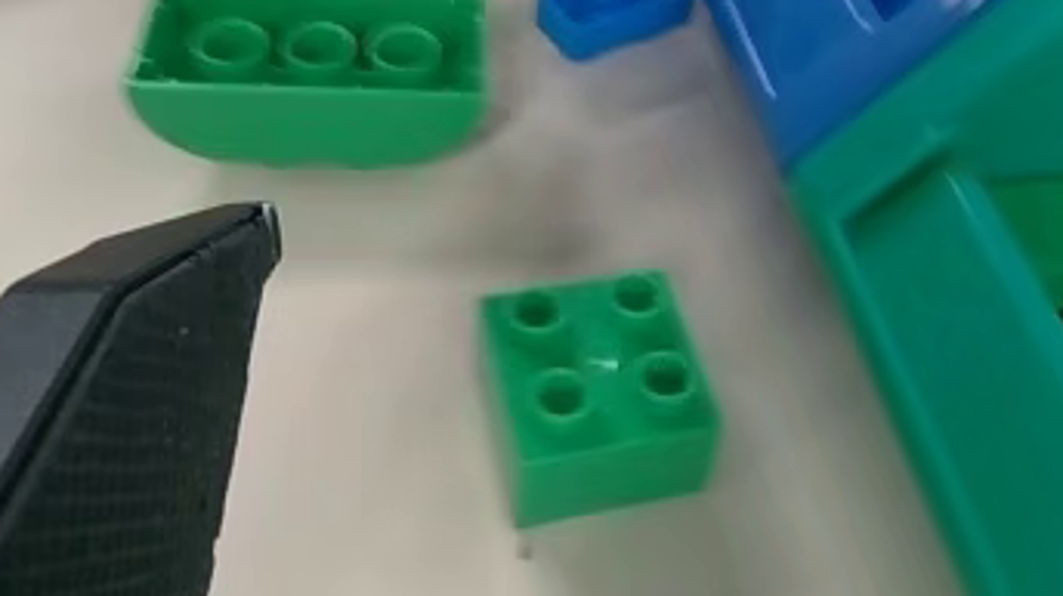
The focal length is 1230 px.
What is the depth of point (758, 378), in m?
0.21
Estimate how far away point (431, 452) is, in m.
0.19
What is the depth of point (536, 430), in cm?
17.7
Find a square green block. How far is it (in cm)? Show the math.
Position in the image: (601, 402)
Edge pixels: (581, 283), (623, 508)
Size in the image = sqrt((623 - 581)^2 + (508 - 283)^2) = 229 px
True size: about 3.5 cm
Depth = focal length * true size / size in the image = 1230 * 3.5 / 229 = 18.8 cm
